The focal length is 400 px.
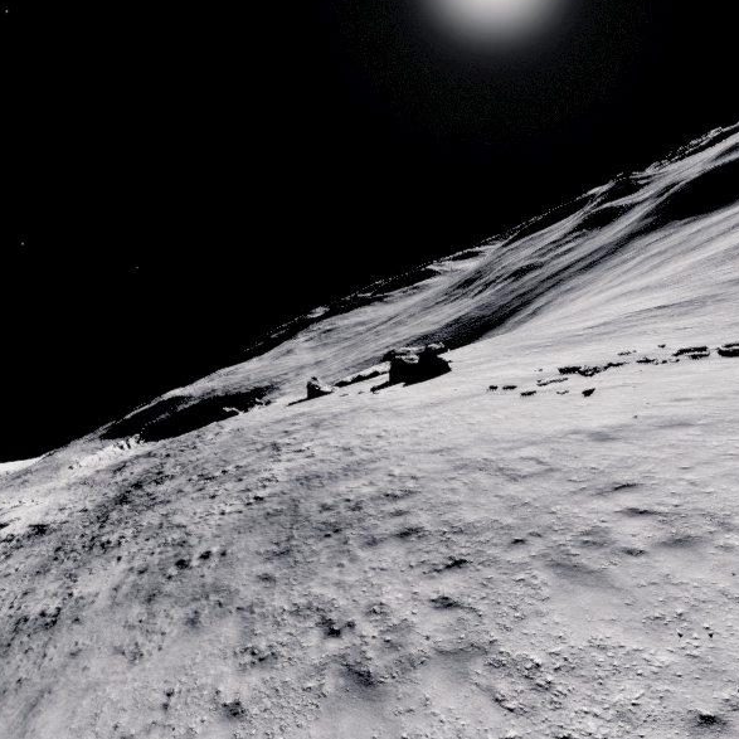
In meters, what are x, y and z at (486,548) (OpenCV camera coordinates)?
(2.49, 3.80, 8.56)

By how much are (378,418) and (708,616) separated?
18366mm

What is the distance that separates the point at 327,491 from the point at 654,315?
38579mm

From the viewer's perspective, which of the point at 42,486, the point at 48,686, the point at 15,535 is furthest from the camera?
the point at 42,486

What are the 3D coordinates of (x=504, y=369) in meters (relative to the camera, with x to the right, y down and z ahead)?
(10.62, 0.06, 31.65)

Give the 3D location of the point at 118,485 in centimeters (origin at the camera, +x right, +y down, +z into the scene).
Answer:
(-2409, 1122, 3894)

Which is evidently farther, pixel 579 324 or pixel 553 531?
pixel 579 324

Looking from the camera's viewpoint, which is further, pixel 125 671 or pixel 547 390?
pixel 547 390

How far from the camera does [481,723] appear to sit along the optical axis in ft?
17.2

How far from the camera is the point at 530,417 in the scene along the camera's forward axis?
15.8 m

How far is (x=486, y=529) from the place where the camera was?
9215 mm

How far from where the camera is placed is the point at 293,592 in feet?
32.4

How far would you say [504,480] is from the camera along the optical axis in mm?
11223

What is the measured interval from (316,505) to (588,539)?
30.6 feet

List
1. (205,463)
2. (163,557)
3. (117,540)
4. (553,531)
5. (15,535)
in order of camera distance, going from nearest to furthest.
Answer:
1. (553,531)
2. (163,557)
3. (117,540)
4. (205,463)
5. (15,535)

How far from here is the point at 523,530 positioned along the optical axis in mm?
8665

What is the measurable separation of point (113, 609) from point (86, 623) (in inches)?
37.6

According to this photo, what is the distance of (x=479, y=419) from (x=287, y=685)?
40.8 ft

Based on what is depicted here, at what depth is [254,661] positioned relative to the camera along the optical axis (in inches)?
318

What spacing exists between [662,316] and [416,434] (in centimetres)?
3237

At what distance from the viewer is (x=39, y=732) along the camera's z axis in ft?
29.1

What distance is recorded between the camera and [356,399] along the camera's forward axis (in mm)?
33559

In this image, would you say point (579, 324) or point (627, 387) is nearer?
point (627, 387)
